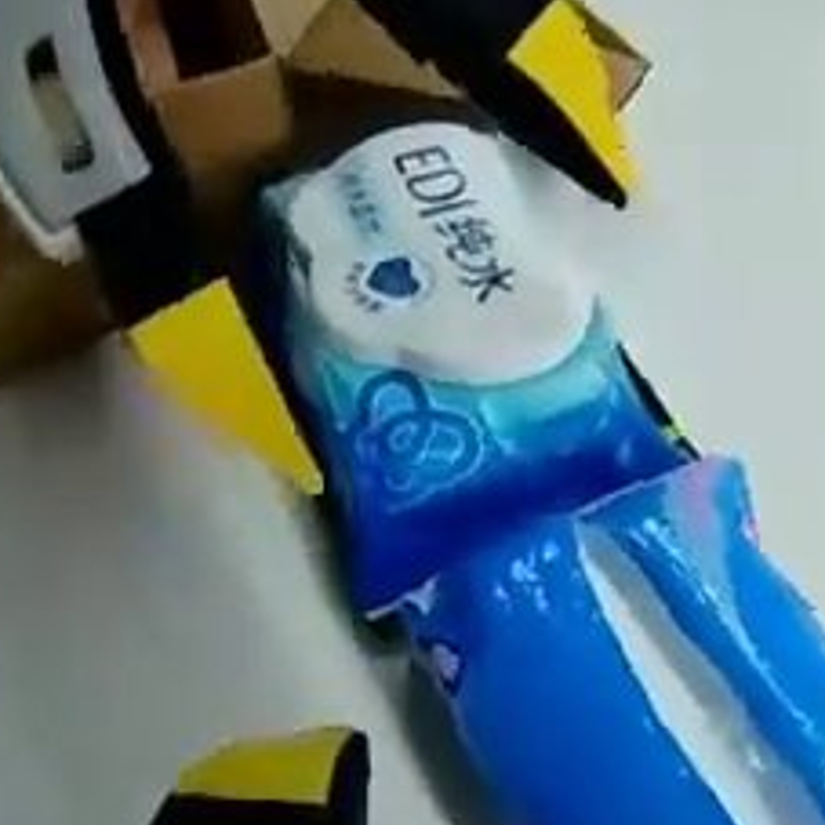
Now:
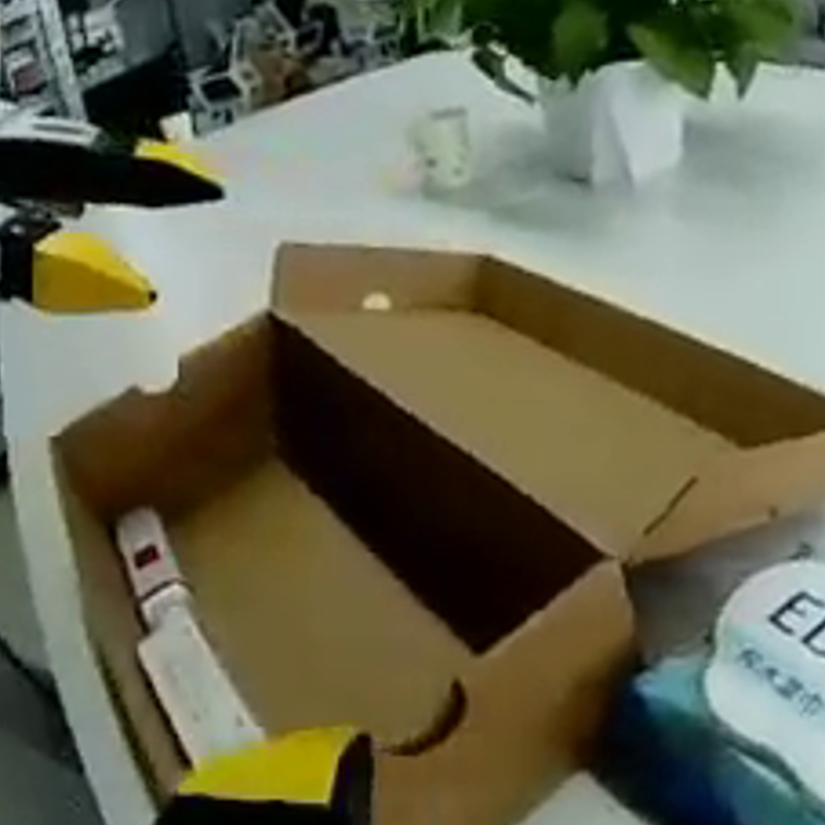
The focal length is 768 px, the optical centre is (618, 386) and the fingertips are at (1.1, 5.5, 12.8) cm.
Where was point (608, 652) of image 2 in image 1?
[251, 148]
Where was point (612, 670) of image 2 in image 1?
[251, 167]
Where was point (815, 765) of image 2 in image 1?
[332, 276]
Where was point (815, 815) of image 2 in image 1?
[310, 323]
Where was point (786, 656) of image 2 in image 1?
[383, 187]
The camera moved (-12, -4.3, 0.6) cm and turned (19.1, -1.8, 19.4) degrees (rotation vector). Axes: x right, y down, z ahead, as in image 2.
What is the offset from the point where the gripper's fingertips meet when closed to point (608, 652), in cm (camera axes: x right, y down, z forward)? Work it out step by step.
In image 1: (251, 148)
Lens distortion: too large to triangulate
Depth by eye ≈ 23.9 cm
Right of the camera ≈ -0.3 cm
Down from the camera ≈ 8.6 cm
From the fingertips = (right, down, depth) - fingertips = (-0.3, 8.6, 23.9) - (1.1, 5.5, 12.8) = (-1.4, 3.1, 11.1) cm
Would closing now pinch that exact spot? no
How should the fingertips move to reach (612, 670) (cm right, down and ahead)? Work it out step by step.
In image 1: (251, 167)
Lens distortion: too large to triangulate
Depth by eye ≈ 24.6 cm
Right of the camera ≈ -0.2 cm
Down from the camera ≈ 9.5 cm
From the fingertips = (right, down, depth) - fingertips = (-0.2, 9.5, 24.6) - (1.1, 5.5, 12.8) = (-1.3, 4.0, 11.8) cm
Would closing now pinch that exact spot? no
